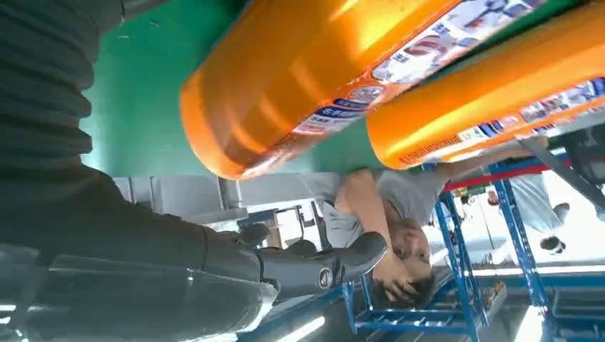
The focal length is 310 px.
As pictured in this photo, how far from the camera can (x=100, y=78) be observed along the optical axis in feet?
0.650

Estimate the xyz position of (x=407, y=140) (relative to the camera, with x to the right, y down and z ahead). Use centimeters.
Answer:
(9.8, -3.0, 28.8)

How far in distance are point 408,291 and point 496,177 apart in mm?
1798

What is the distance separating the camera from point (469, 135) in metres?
0.268

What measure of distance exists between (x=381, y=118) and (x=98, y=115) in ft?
0.811

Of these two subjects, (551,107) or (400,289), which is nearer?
(551,107)

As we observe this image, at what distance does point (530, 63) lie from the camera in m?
0.215

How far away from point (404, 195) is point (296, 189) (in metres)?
0.602

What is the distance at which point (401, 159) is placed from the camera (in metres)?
0.309

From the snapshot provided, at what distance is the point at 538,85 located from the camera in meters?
0.215

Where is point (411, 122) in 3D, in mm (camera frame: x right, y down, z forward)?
(98, -46, 279)

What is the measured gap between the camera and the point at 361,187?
836mm

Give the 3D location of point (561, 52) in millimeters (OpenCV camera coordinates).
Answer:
(172, -80, 203)

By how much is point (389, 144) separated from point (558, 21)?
0.150m

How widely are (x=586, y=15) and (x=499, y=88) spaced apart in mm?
62

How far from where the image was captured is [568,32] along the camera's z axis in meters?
0.202

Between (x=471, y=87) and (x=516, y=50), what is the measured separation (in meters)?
0.037

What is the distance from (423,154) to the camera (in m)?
0.303

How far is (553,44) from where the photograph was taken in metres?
0.206
